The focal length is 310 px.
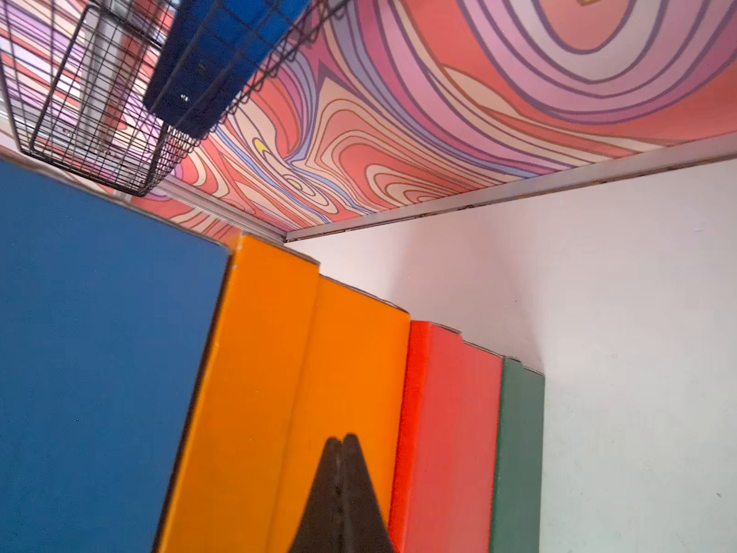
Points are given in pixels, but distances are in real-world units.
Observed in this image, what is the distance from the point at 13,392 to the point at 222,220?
0.767 meters

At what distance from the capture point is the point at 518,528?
27.7 centimetres

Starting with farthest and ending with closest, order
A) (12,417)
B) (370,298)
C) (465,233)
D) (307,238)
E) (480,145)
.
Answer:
1. (307,238)
2. (465,233)
3. (480,145)
4. (370,298)
5. (12,417)

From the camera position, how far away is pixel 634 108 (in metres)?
0.319

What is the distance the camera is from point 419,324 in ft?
0.628

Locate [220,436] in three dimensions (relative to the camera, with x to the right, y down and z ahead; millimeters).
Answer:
(-52, 52, 105)

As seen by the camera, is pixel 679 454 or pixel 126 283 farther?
pixel 679 454

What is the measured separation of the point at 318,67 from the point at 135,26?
183 mm

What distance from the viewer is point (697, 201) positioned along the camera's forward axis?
0.313m

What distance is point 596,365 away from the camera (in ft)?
1.063

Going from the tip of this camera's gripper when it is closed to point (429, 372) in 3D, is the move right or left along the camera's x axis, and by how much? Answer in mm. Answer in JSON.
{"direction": "right", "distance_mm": 42}

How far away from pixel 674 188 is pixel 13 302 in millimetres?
476

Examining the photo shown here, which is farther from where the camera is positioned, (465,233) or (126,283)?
(465,233)

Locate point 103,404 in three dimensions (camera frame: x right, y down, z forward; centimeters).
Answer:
(-7.9, 3.6, 8.7)

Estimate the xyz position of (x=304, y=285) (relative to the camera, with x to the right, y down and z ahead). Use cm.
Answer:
(-2.8, 0.4, 13.2)

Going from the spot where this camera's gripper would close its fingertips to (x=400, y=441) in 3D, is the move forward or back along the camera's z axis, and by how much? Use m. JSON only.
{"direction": "forward", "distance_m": 0.084}

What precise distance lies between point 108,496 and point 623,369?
389 millimetres

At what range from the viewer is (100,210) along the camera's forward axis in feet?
0.291

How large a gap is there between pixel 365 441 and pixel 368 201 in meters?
0.480

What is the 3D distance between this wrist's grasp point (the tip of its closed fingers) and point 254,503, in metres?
0.050

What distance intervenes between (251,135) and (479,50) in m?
0.344

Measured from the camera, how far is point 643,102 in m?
0.312

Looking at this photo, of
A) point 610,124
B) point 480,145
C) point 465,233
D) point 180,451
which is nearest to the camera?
point 180,451

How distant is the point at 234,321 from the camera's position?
110 mm

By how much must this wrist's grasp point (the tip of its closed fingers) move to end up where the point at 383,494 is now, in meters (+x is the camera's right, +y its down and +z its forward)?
(0.014, 0.059, 0.072)

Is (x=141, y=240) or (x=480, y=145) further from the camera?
(x=480, y=145)

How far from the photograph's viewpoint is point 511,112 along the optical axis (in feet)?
1.144
